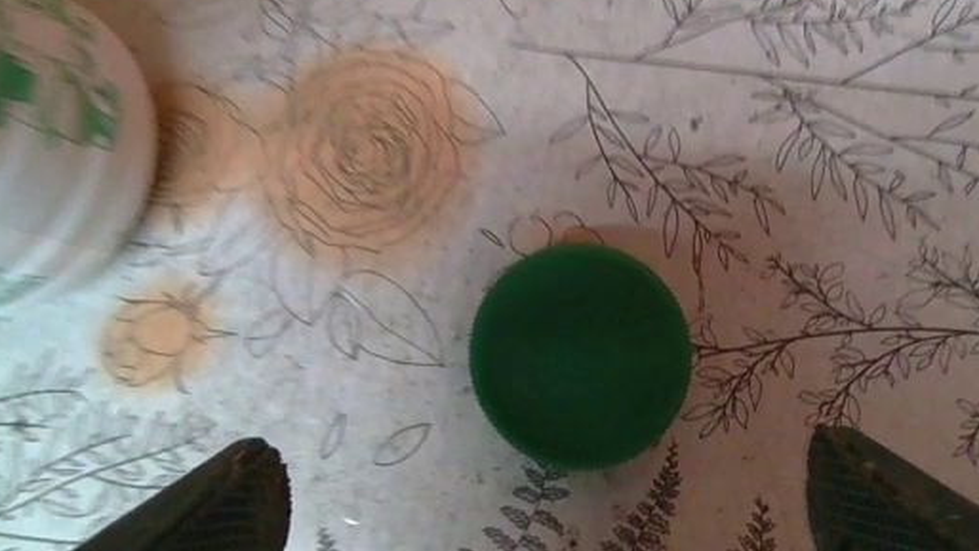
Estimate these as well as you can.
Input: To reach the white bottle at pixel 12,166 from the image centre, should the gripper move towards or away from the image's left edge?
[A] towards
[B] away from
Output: [A] towards
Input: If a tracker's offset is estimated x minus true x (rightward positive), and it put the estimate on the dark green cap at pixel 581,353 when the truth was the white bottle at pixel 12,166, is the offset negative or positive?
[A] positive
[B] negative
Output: [A] positive
